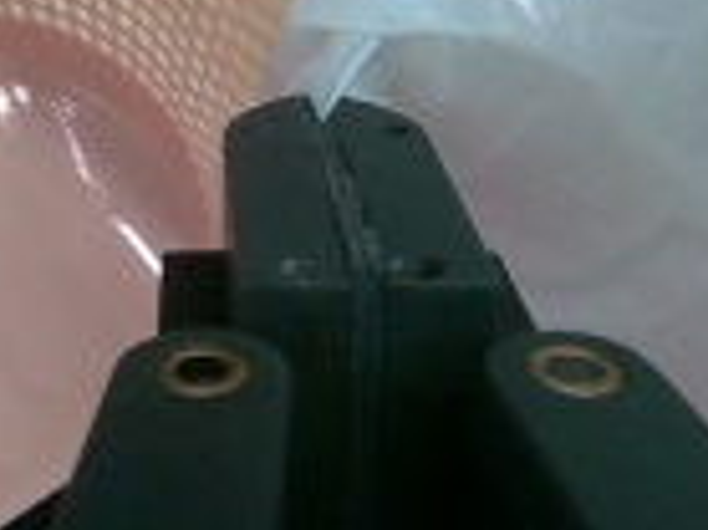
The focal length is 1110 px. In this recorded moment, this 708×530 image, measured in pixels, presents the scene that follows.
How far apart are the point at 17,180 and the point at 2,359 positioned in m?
0.05

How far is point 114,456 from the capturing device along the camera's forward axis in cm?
6.4

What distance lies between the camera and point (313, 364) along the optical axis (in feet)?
0.27

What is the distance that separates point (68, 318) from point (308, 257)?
0.845 feet

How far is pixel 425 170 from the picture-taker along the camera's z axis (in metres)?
0.10

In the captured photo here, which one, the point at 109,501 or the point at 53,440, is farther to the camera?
the point at 53,440

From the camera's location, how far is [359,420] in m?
0.08

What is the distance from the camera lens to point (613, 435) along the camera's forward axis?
6.9cm

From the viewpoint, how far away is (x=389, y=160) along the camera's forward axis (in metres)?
0.10

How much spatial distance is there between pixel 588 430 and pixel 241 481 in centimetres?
2.1

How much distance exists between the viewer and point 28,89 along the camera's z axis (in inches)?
13.20

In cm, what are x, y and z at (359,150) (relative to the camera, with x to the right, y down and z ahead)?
(0.0, -1.1, 10.8)

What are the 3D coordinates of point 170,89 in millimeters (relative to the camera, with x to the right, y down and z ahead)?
(-54, -52, 319)

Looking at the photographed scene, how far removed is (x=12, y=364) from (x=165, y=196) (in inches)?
2.64

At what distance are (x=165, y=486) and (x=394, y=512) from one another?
0.03m

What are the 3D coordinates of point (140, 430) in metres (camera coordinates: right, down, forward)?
(-0.013, 0.010, 0.066)

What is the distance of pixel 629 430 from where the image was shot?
7.0 cm

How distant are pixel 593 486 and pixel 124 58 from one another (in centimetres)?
28.1

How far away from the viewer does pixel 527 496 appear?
0.228ft
